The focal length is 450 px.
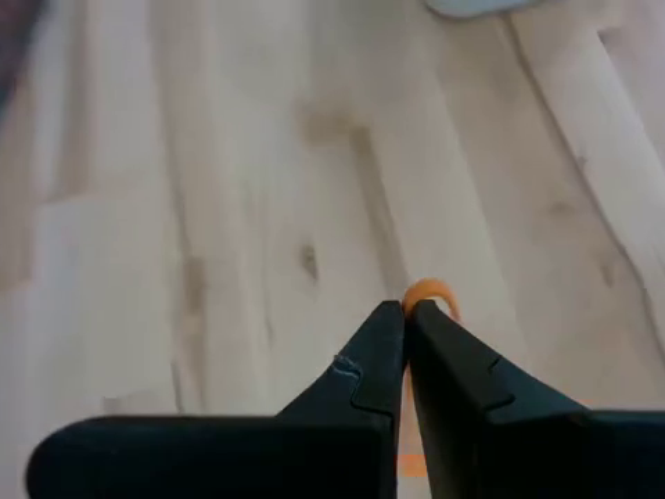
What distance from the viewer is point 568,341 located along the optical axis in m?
0.194

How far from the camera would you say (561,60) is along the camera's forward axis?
230 millimetres

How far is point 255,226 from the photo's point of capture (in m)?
0.253

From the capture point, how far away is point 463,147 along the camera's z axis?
0.232m

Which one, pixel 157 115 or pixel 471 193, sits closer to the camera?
pixel 471 193

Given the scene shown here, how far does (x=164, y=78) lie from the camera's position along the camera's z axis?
0.301 metres

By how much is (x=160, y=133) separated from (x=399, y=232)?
0.547 ft

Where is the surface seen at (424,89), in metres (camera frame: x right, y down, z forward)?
(0.052, -0.089, 0.247)

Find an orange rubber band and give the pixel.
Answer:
(428, 294)

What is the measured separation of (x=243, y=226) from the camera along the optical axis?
0.255m

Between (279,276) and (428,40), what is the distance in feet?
0.521

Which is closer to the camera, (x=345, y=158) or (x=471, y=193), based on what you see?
(x=471, y=193)

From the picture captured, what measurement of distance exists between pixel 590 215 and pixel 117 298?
25.6cm

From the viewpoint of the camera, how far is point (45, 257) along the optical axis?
0.288 meters

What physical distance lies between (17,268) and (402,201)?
240mm

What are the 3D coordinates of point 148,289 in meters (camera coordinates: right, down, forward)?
(-0.102, 0.022, 0.261)

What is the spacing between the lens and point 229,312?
24.4cm

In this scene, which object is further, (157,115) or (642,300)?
(157,115)
